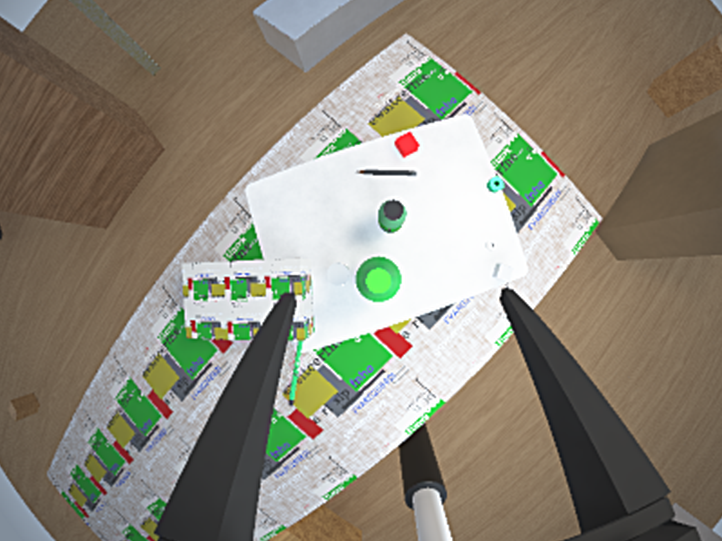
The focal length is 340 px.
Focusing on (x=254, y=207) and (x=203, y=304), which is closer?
(x=203, y=304)

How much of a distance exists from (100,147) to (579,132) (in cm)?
231.3

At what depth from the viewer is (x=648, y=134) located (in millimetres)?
1346

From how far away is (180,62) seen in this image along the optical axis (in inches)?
58.63

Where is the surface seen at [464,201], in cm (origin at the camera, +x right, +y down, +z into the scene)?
(19.3, -12.8, 59.9)

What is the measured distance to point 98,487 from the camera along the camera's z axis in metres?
0.66

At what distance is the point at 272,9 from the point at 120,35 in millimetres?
821

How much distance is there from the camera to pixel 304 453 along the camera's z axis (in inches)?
24.39

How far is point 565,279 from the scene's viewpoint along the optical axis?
1.39 metres

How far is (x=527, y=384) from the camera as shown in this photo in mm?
1402

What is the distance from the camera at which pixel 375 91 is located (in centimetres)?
60.7

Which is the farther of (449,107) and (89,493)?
(89,493)

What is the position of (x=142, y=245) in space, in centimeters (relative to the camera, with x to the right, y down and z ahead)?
(-114.6, -11.5, 149.9)

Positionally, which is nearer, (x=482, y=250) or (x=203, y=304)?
(x=203, y=304)

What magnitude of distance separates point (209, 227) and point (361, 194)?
312mm

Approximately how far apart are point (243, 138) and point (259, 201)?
1.05 metres

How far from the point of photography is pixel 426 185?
603 millimetres
